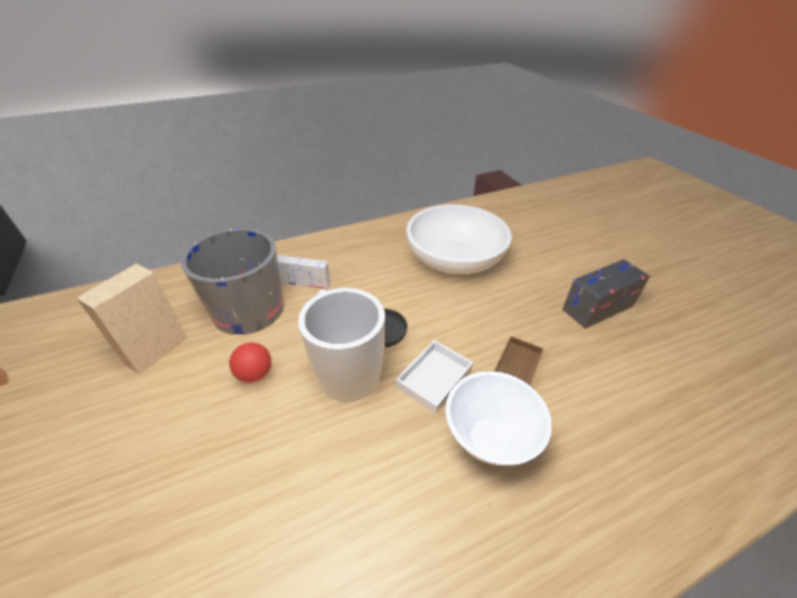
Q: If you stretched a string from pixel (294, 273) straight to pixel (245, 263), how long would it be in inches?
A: 2.3 inches
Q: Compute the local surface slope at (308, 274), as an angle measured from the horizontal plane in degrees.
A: 90 degrees
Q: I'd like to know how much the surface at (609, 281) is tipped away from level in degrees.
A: 0 degrees
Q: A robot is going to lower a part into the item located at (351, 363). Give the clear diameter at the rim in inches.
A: 2.6 inches
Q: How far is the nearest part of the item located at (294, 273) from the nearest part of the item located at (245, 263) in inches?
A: 0.4 inches
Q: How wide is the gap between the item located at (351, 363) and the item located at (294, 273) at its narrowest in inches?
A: 3.0 inches
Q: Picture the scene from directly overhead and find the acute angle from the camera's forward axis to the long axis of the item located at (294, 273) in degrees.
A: 79 degrees
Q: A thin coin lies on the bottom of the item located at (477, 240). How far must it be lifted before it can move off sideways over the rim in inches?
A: 1.6 inches
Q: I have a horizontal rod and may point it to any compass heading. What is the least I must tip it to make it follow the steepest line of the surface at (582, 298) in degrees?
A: 89 degrees
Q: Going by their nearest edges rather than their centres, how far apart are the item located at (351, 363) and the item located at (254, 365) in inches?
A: 1.7 inches
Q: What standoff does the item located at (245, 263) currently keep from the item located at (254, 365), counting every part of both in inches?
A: 1.5 inches
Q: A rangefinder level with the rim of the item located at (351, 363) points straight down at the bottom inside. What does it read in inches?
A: 3.2 inches
